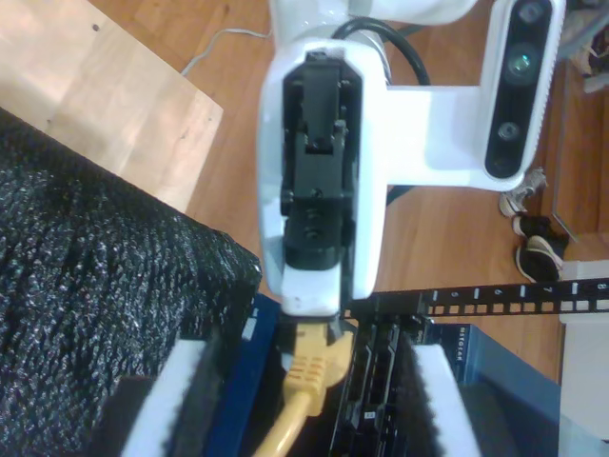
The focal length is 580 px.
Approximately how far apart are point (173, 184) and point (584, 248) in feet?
8.516

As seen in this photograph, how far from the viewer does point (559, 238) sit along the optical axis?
2.795 m

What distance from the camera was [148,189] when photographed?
2.145 feet

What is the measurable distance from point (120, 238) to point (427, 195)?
6.148 feet

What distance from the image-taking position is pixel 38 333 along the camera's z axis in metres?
0.468

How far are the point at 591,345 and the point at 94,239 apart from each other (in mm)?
2538

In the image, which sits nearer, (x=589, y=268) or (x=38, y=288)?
(x=38, y=288)

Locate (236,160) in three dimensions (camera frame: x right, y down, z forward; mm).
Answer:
(-213, -188, 1645)

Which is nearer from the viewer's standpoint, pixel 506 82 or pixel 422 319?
pixel 506 82

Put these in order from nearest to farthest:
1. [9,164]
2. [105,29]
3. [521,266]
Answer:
[9,164]
[105,29]
[521,266]

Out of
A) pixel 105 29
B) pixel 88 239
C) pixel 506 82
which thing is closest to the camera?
pixel 506 82

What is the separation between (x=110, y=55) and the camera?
2.071 ft

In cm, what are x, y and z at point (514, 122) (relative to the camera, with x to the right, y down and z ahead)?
(8.9, -4.6, 25.7)

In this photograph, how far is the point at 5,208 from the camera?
45.3 cm

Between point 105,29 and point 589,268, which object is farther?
point 589,268

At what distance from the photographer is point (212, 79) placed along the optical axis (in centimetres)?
161.6

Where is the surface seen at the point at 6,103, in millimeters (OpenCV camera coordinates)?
(-283, -114, 541)

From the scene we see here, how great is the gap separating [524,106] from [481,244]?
2.376 metres

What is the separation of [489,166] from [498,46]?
5.2 centimetres

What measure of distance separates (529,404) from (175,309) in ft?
1.220

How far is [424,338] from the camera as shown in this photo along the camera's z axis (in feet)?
1.807

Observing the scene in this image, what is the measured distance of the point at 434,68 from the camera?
2343 millimetres

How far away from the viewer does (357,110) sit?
0.230 metres
